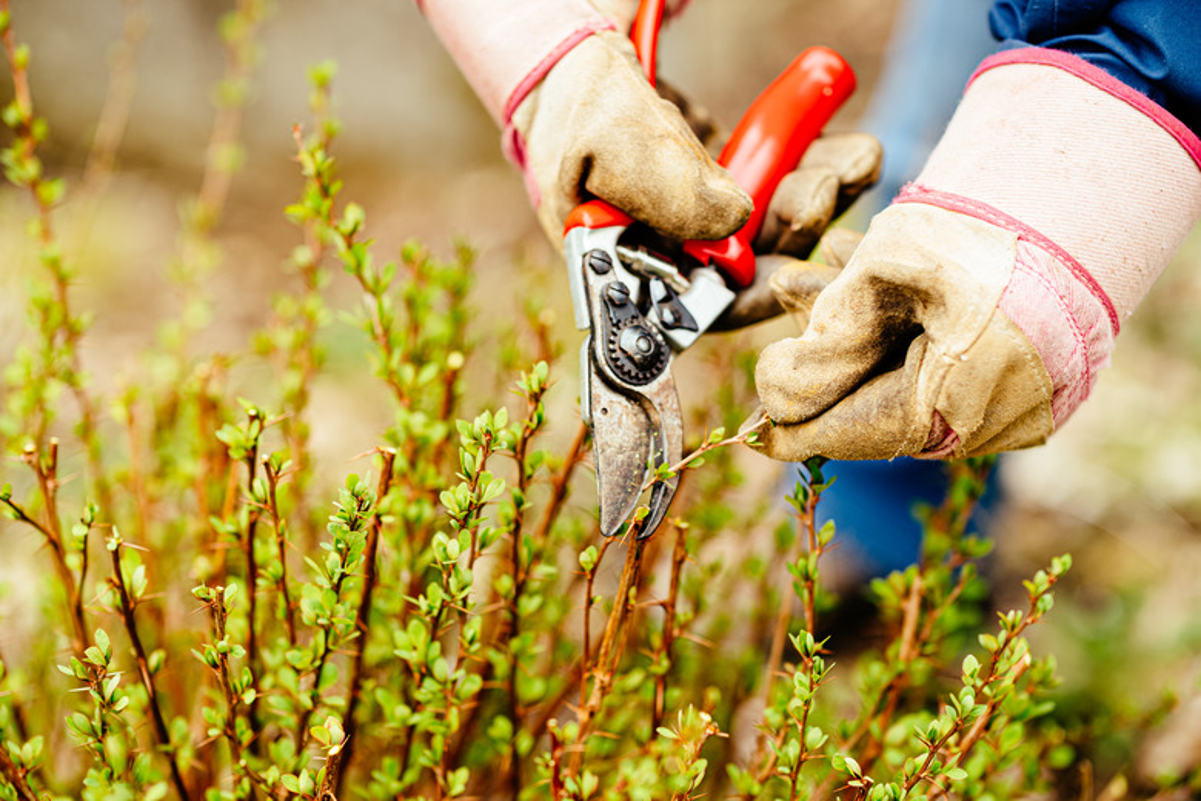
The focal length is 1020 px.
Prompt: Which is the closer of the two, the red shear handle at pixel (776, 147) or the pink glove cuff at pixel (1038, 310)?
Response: pink glove cuff

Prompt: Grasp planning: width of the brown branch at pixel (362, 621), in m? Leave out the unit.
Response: 0.005

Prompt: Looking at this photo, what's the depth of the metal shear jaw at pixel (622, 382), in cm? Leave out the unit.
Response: 36.1

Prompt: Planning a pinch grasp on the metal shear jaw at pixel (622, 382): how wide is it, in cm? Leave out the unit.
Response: 3.2

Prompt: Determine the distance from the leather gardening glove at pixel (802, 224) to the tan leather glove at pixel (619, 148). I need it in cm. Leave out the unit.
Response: 8.2

